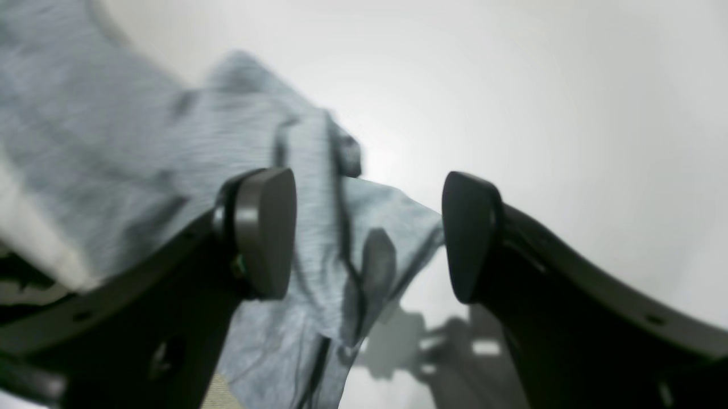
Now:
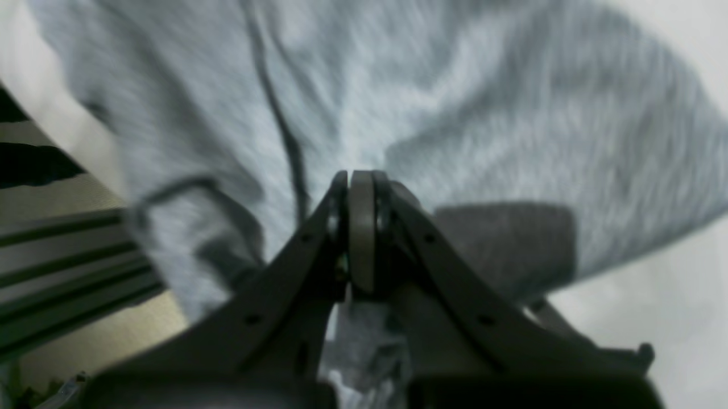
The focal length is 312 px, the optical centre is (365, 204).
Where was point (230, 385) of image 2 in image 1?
on the gripper
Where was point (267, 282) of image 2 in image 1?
on the gripper
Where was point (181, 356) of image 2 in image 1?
on the gripper
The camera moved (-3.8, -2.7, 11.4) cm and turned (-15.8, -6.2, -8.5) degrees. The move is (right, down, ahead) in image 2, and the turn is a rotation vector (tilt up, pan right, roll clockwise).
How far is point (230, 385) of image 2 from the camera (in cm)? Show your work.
Match in image 1: it moves with the camera, so can't triangulate
Depth ≈ 3.6 cm
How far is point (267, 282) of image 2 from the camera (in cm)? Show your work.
Match in image 1: it moves with the camera, so can't triangulate
Depth ≈ 6.8 cm
